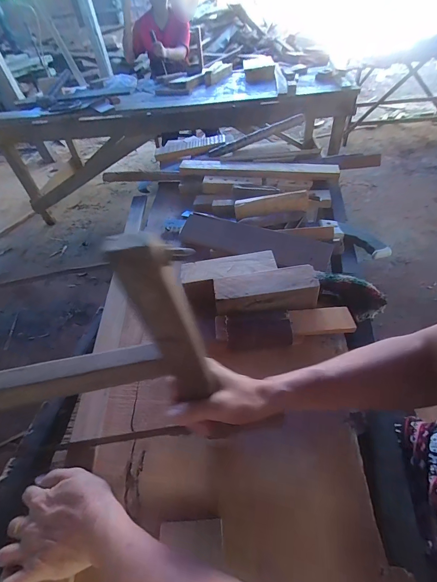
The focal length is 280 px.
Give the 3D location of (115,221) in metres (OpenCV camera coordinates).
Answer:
(-0.747, -0.507, 2.058)

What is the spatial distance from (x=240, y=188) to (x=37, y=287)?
142.6 centimetres

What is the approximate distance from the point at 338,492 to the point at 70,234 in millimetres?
2208

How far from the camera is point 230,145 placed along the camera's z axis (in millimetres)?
968

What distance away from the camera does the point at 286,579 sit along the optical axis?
27.7 cm

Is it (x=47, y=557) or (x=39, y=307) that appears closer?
(x=47, y=557)

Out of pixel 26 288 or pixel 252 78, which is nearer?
pixel 26 288

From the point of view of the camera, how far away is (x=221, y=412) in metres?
0.28

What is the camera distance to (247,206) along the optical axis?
0.69 metres

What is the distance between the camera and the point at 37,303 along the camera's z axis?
60.29 inches

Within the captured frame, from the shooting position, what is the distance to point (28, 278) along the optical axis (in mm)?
1690

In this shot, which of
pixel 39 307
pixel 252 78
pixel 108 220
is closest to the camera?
pixel 39 307

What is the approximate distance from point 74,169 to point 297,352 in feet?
8.88

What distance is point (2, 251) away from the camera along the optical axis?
6.491ft

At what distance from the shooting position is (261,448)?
0.36 metres

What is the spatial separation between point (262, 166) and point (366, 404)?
2.182 ft

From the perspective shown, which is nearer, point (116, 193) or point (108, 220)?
point (108, 220)

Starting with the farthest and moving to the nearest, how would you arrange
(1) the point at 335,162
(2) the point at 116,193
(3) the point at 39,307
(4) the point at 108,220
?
(2) the point at 116,193, (4) the point at 108,220, (3) the point at 39,307, (1) the point at 335,162

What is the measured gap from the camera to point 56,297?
1555 mm

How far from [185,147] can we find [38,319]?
44.81 inches

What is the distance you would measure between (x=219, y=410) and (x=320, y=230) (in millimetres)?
434

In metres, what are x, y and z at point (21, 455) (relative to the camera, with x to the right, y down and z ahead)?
(-0.276, 0.230, 0.397)

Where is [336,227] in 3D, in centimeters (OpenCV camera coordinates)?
(26.7, -14.4, 64.3)
